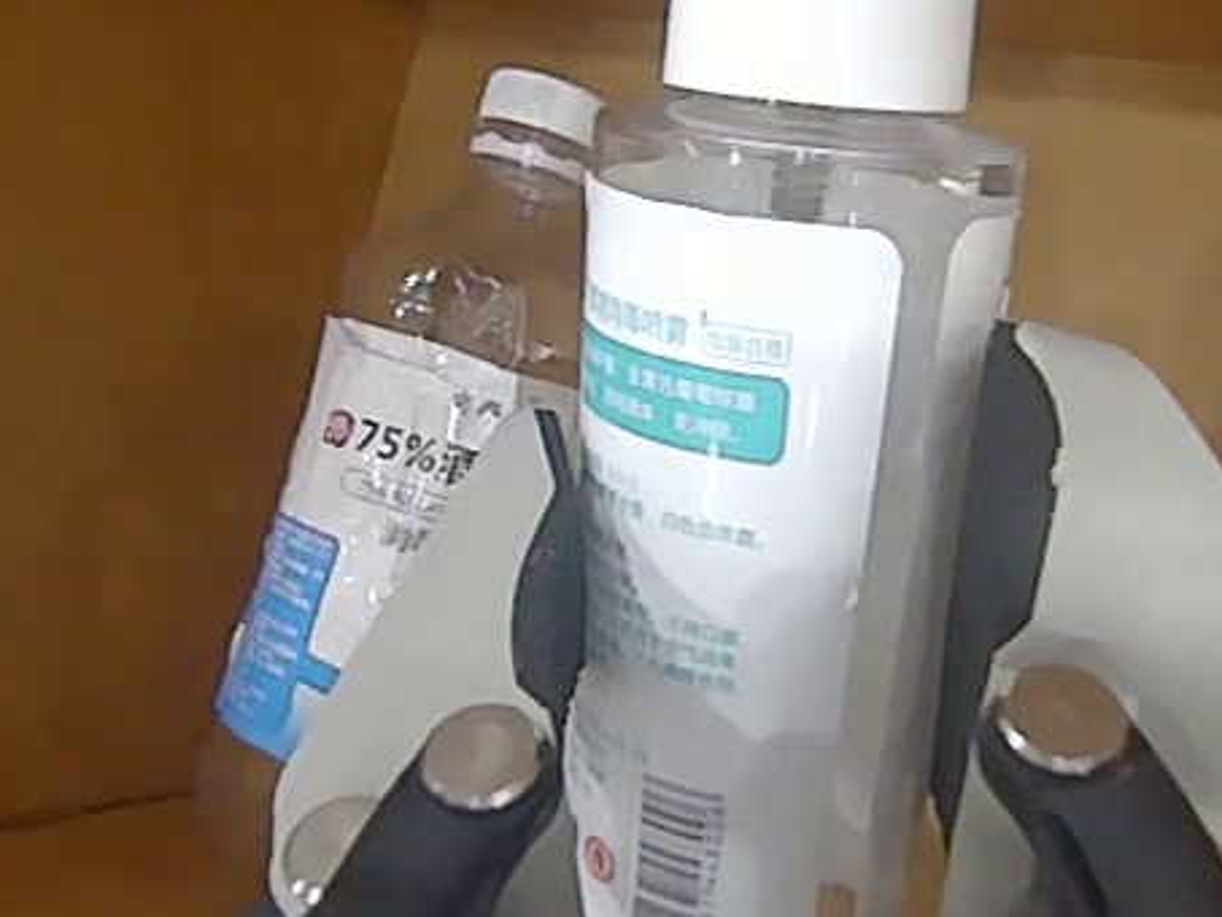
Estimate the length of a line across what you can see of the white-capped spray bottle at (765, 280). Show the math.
Physical size ≈ 3.5 cm
Endpoints: (586, 253), (997, 316)
Apparent size = √((997 - 586)² + (316 - 253)²) = 416 px
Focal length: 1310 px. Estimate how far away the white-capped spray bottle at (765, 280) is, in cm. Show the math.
Depth = focal length × physical size / apparent size = 1310 × 3.5 / 416 = 11.0 cm
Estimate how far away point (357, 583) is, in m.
0.269
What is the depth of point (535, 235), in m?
0.298
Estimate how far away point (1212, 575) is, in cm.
9.4
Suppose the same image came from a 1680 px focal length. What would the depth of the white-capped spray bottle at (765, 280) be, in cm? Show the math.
Depth = focal length × physical size / apparent size = 1680 × 3.5 / 416 = 14.1 cm
